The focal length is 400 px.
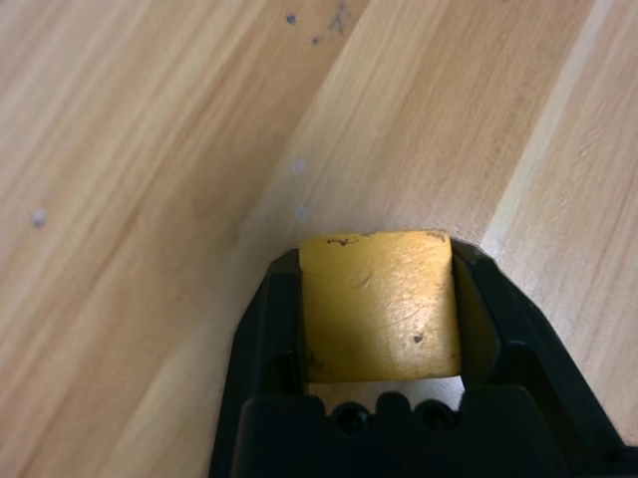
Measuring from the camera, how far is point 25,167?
0.488 feet

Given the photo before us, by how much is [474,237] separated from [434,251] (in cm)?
4.0

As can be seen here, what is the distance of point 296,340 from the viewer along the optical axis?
0.277 ft

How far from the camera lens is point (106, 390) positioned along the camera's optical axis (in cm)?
13.4

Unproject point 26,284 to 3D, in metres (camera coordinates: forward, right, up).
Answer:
(0.140, -0.106, -0.016)

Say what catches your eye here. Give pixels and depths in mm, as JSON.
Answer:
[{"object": "yellow block", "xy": [381, 307], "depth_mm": 106}]

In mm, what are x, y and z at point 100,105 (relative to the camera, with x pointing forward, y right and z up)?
(153, -86, 53)

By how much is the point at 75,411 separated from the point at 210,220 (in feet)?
0.262

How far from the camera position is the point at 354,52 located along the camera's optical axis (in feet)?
0.503

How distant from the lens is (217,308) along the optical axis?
0.138m

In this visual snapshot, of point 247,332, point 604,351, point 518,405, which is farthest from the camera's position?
point 604,351

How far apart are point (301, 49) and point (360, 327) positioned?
11.1 centimetres

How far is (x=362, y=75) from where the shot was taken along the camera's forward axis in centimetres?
15.2

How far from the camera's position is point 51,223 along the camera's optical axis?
14.4 centimetres

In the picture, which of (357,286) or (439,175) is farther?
(439,175)

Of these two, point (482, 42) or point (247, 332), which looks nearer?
point (247, 332)

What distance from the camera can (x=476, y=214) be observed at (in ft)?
0.464

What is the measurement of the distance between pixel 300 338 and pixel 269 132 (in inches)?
3.49
